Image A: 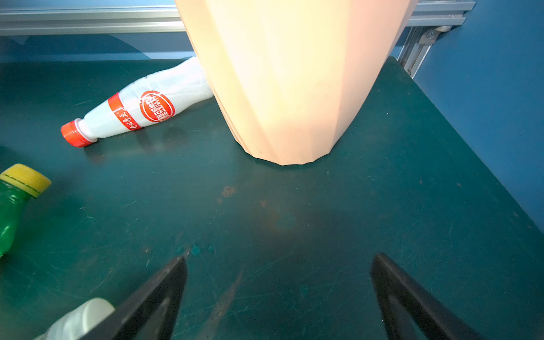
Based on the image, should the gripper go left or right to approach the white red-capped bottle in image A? Left
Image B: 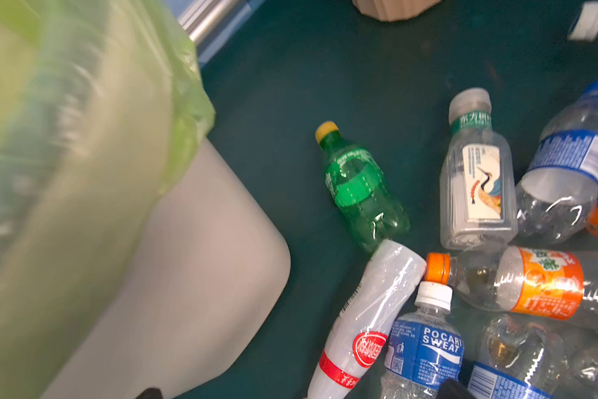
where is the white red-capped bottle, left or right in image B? Right
